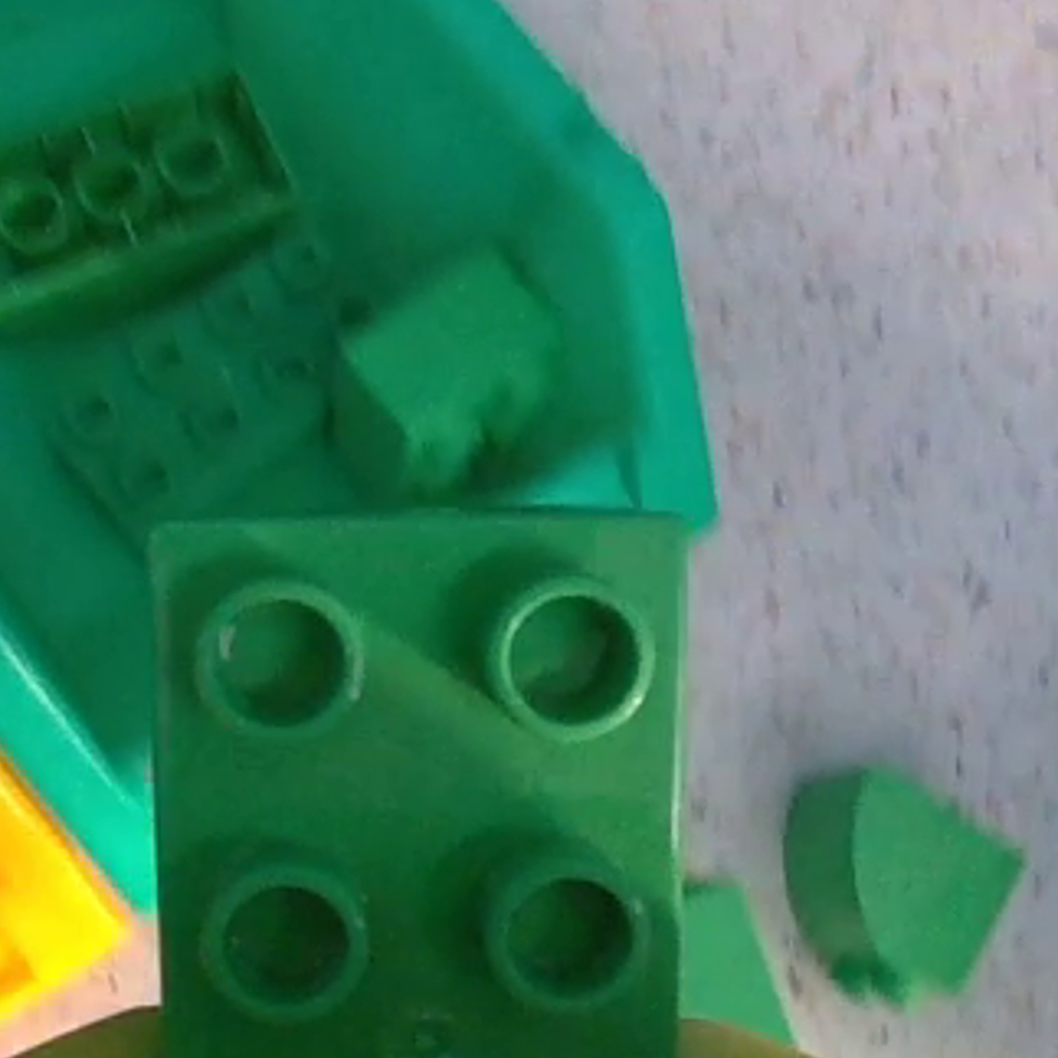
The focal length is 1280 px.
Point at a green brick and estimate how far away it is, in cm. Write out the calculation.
Location: (417, 758)
Opposite edges: (162, 963), (676, 963)
Size in pixels = 676 - 162 = 514 px
Actual size ≈ 3.0 cm
Distance from the camera = focal length * actual size / size in pixels = 1280 * 3.0 / 514 = 7.5 cm
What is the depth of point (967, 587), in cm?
25.9
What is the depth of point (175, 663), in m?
0.07
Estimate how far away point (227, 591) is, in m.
0.07
